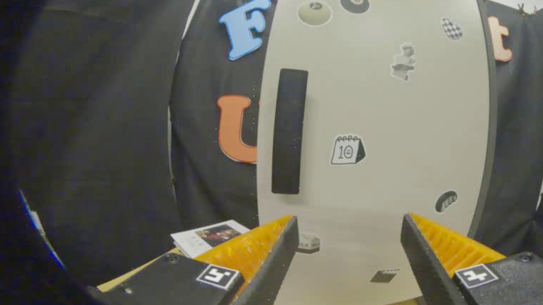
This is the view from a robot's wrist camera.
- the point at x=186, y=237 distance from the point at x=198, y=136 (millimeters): 536
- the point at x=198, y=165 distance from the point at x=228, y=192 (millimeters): 202
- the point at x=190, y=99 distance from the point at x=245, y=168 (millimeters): 463
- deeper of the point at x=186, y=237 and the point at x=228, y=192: point at x=228, y=192
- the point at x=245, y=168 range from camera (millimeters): 962
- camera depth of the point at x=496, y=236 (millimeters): 632
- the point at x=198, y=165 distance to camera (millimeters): 1042
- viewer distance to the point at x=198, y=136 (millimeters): 1031
